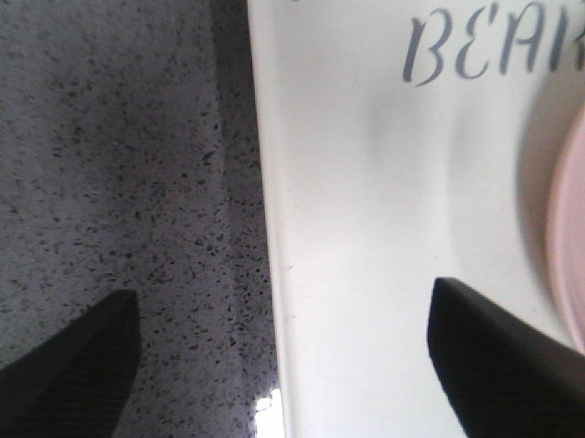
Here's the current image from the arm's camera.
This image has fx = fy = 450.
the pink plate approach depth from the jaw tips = 5 cm
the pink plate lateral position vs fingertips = 11 cm right
